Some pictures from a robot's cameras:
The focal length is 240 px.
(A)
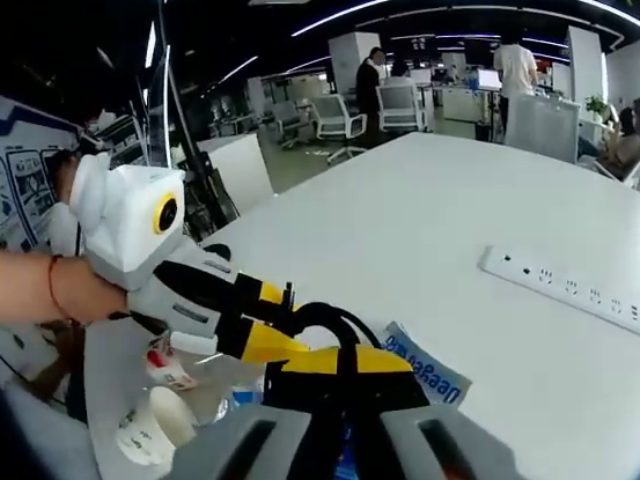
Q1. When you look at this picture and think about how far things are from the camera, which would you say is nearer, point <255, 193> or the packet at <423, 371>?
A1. the packet at <423, 371>

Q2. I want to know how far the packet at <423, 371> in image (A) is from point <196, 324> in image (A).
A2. 16.7 centimeters

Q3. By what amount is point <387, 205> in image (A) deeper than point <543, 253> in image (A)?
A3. 19.0 centimeters

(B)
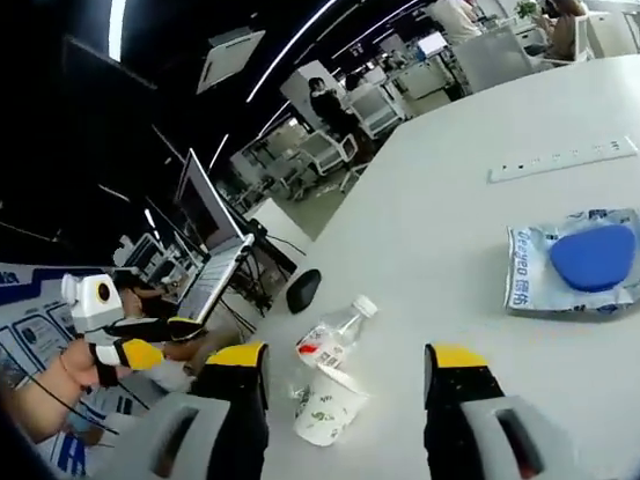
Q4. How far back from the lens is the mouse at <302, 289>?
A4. 46.5 centimeters

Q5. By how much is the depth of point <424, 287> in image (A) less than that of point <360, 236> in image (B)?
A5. 25.5 centimeters

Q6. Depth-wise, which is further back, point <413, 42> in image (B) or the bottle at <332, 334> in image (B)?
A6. point <413, 42> in image (B)

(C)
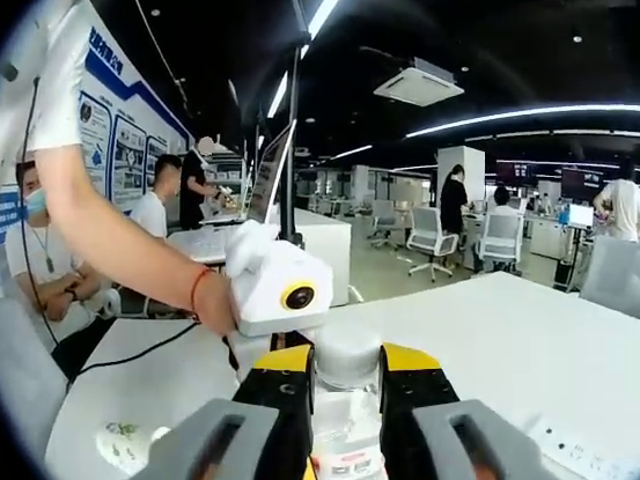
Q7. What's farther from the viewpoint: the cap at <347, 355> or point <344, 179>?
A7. point <344, 179>

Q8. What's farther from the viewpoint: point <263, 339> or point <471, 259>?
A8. point <471, 259>

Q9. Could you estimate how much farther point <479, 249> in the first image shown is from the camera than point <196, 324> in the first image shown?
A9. 14.4 centimeters

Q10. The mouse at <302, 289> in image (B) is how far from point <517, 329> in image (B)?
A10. 37.3 centimeters

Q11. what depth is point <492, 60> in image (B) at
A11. 84.5 centimeters

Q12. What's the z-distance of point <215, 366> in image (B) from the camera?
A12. 7.9 centimeters

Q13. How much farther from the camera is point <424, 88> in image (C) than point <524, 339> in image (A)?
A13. 238.6 centimeters

